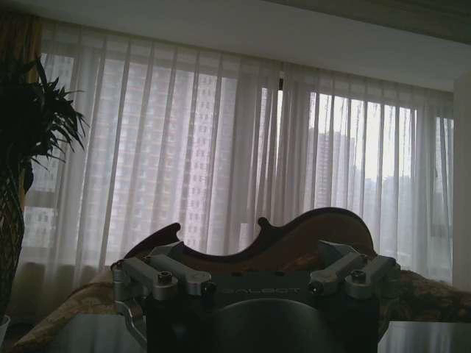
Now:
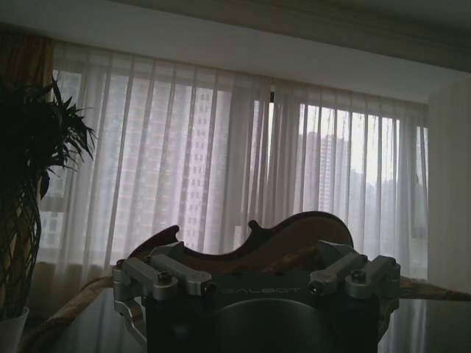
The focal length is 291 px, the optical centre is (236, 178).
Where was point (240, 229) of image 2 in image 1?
[246, 227]
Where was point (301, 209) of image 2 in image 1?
[312, 206]
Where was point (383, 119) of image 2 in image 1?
[401, 109]
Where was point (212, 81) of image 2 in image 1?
[216, 66]
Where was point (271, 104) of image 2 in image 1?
[279, 91]
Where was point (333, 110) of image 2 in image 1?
[346, 99]
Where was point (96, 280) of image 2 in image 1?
[85, 287]
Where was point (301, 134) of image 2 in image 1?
[312, 124]
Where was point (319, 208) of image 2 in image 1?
[332, 205]
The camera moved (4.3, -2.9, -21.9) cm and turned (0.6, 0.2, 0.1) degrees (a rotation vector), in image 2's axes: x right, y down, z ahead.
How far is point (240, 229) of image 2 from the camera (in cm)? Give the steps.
In image 1: (246, 227)
Lens distortion: small
Without the rotation = (246, 227) rotated by (-0.6, -0.2, -0.1) degrees = (245, 230)
Disparity in x = 245 - 240 = 5 px, too small to triangulate
Estimated depth ≈ 269.5 cm
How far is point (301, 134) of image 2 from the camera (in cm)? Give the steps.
In image 1: (312, 124)
Lens distortion: small
Without the rotation = (312, 124) rotated by (-0.6, -0.2, -0.1) degrees = (311, 127)
Disparity in x = 311 - 301 = 10 px
Pixels from centre = 311 - 236 = 75 px
Depth = (focal length · move right - pixels from centre · move ahead) / disparity = (291 · 4.3 - 75 · (-21.9)) / 10 = (1251.3 - (-1642.5)) / 10 = 2893.8 / 10 = 289.4 cm
